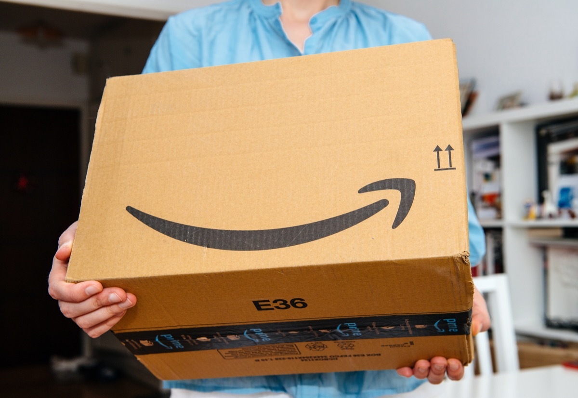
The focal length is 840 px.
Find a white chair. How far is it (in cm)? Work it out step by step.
Pixel: (497, 329)
Edges: (495, 372), (496, 273)
Apparent span = √((496 - 495)² + (372 - 273)²) = 99 px
Physical span ≈ 29.0 cm
Depth = focal length × physical span / apparent span = 840 × 29.0 / 99 = 246.1 cm
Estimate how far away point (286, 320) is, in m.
1.38
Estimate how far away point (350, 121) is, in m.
1.37
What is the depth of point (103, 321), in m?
1.38
